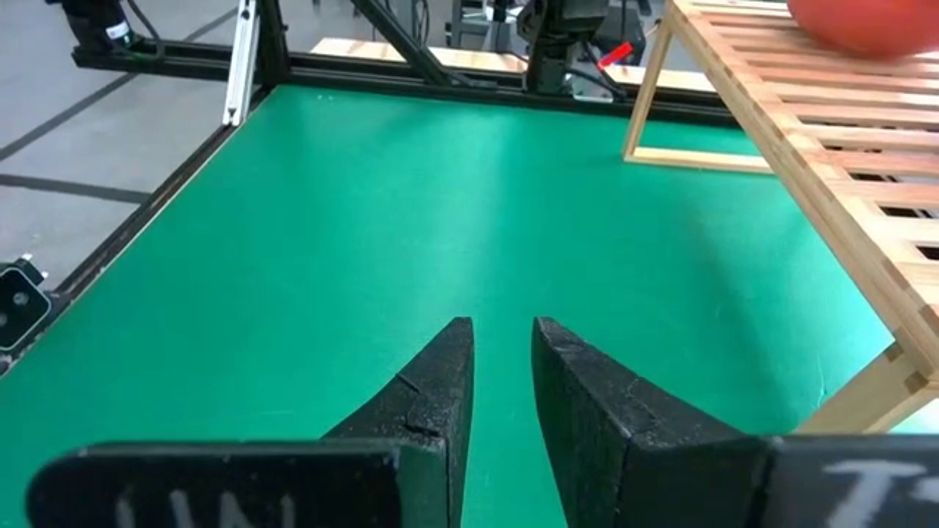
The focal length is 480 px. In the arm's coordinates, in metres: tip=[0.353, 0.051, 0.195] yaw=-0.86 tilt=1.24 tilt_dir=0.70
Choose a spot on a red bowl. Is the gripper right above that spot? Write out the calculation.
Red bowl: pixel (866, 22)
Where the gripper would land: below the picture
Offset right in the picture ≈ 0.258 m
Offset up in the picture ≈ 0.277 m
Picture right, in the arm's axes = (cos(yaw), sin(yaw)) = (cos(-0.86), sin(-0.86)) = (0.652, -0.758)
Picture up, in the arm's axes = (-sin(yaw), cos(yaw)) = (0.758, 0.652)
Move = offset right × picture right + offset up × picture up = 0.258 × (0.652, -0.758) + 0.277 × (0.758, 0.652) = (0.378, -0.015) m
Target = tip + move = (0.353, 0.051) + (0.378, -0.015) = (0.731, 0.036) m
Distance to move = √(0.378² + (-0.015)²) = 0.378 m
Lined up (within 0.02 m)? 0.378 ≥ 0.02, so no
